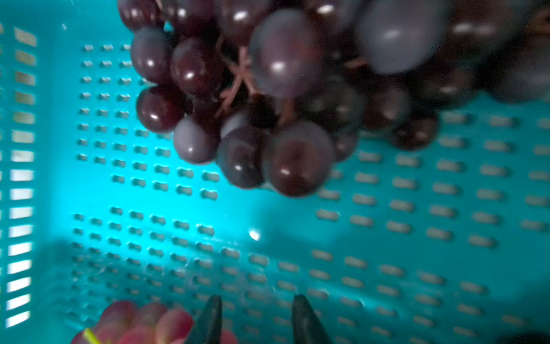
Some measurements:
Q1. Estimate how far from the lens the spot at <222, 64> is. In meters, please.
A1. Maybe 0.083 m.

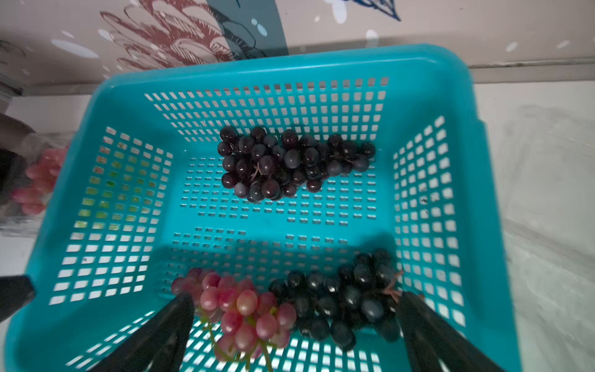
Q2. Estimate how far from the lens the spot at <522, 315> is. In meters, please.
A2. Maybe 0.190 m.

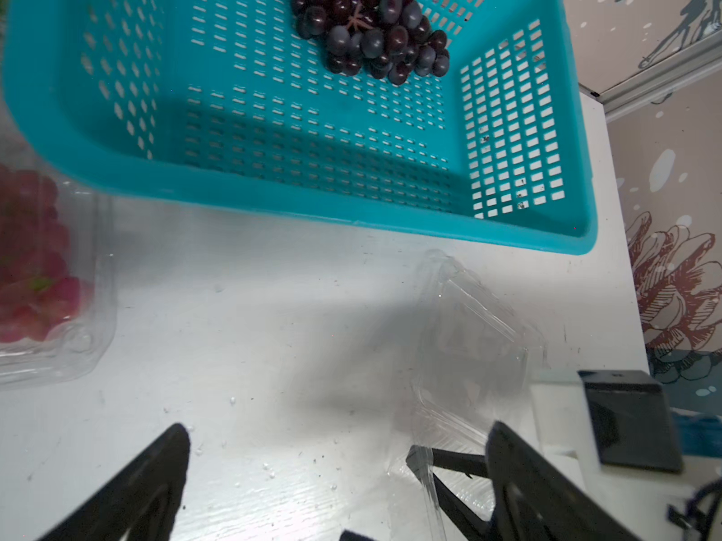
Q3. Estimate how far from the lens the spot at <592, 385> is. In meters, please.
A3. Maybe 0.136 m.

